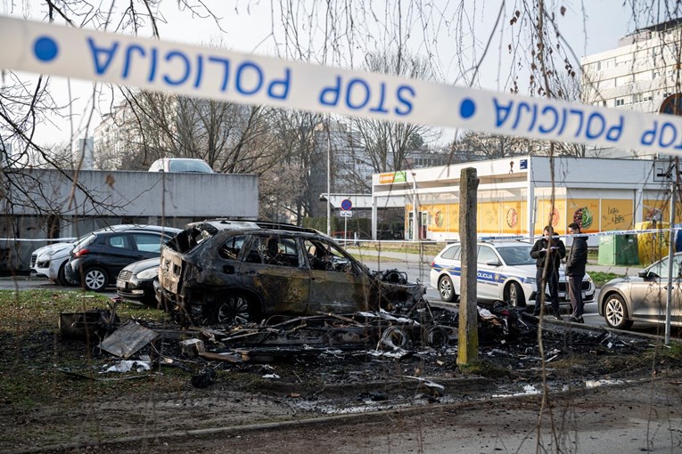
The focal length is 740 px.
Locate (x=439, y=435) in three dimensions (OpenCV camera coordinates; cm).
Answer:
(86, 182, 641)

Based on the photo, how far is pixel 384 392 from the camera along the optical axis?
7.93 meters

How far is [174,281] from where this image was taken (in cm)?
1085

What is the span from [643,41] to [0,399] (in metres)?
6.41

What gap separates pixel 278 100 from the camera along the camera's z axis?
2.57m

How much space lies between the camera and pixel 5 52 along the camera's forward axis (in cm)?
220

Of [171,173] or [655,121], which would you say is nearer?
[655,121]

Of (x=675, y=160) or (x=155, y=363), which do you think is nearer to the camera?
(x=675, y=160)

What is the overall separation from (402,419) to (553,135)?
13.6 feet

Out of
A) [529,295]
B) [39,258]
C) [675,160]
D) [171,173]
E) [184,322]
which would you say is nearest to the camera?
[675,160]

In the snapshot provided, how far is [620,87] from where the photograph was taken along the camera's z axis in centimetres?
438

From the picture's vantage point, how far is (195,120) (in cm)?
3222

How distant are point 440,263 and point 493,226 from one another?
905 inches

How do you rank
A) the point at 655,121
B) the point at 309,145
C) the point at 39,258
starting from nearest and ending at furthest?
1. the point at 655,121
2. the point at 309,145
3. the point at 39,258

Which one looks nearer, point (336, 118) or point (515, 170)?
point (336, 118)

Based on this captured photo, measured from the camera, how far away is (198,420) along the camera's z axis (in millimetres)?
6645

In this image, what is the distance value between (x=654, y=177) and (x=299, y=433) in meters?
3.72

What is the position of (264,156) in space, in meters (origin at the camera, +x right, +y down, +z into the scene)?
(-3.95, -3.66, 38.06)

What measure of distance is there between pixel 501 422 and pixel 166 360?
13.4 ft

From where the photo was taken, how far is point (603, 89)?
4.10m

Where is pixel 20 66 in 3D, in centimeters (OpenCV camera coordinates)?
(-97, -49, 223)

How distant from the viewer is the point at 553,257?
8.62 meters

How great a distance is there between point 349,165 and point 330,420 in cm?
302
